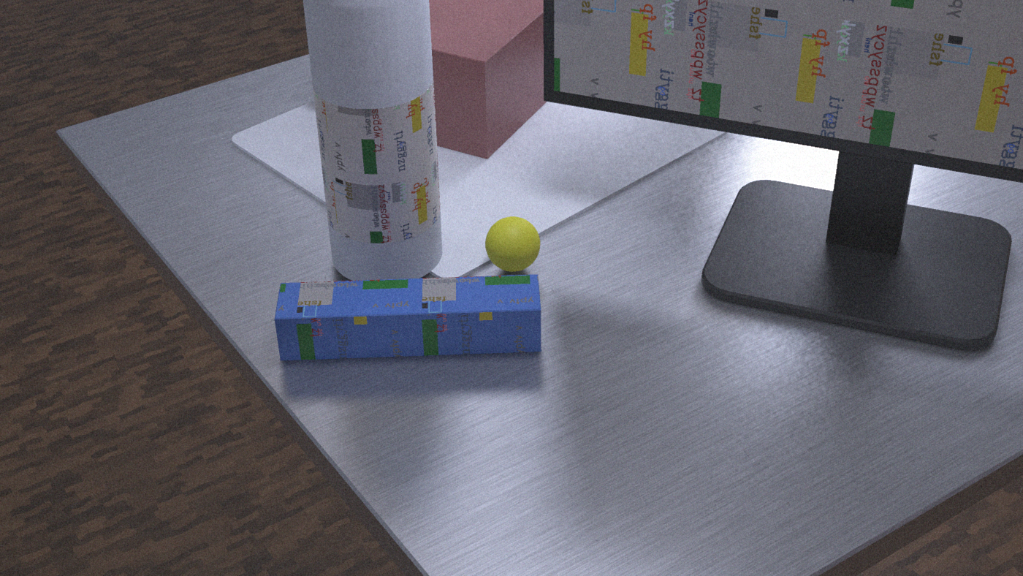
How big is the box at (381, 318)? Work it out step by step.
Physical size ≈ 18.8 cm
Endpoints: (275, 322), (540, 313)
Size in the image = √((540 − 275)² + (322 − 313)²) = 265 px
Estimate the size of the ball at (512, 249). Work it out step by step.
Physical size ≈ 4.2 cm
Endpoints: (512, 216), (512, 271)
Size in the image = 271 − 216 = 55 px
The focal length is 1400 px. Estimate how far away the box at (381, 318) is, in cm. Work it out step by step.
Depth = focal length × physical size / size in the image = 1400 × 18.8 / 265 = 99.3 cm
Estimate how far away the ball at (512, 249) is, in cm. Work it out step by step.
Depth = focal length × physical size / size in the image = 1400 × 4.2 / 55 = 106.9 cm
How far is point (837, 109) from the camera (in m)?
1.02
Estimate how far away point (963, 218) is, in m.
1.13
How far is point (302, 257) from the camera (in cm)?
111.4
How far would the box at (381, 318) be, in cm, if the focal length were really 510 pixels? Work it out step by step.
Depth = focal length × physical size / size in the image = 510 × 18.8 / 265 = 36.2 cm
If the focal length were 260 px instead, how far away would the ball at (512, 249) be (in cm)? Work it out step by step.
Depth = focal length × physical size / size in the image = 260 × 4.2 / 55 = 19.9 cm
